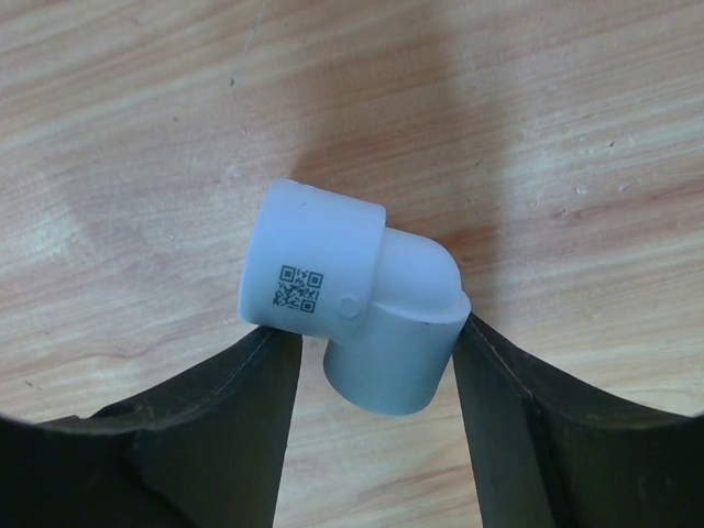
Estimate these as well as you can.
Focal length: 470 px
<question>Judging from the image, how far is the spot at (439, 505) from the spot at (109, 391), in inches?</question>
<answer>5.2 in</answer>
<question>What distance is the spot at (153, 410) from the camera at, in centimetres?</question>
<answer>7.3 cm</answer>
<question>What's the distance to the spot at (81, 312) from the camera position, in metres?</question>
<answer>0.157 m</answer>
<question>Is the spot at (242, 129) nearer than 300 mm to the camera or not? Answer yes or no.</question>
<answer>yes</answer>
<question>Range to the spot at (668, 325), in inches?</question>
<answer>5.7 in</answer>
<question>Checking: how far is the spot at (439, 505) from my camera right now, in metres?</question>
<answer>0.185 m</answer>
